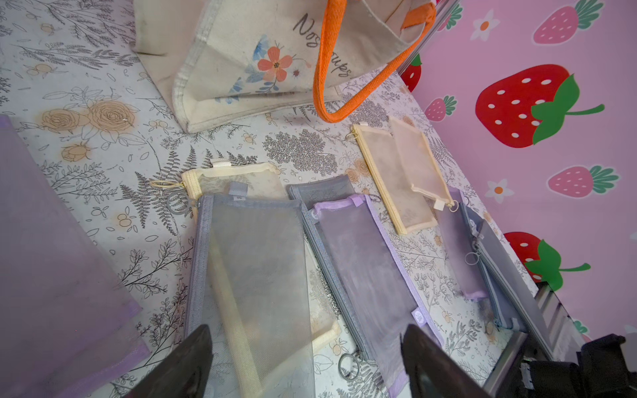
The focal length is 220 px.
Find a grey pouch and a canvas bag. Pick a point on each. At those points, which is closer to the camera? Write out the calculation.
Grey pouch: at (334, 188), depth ≈ 36.6 cm
Canvas bag: at (237, 58), depth ≈ 24.3 cm
Comparison: 24.3 < 36.6
Closer: canvas bag
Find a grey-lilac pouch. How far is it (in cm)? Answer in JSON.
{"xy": [388, 305], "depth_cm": 30.4}
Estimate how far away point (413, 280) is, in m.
0.358
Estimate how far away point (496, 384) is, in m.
0.333
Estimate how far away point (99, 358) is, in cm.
17.2
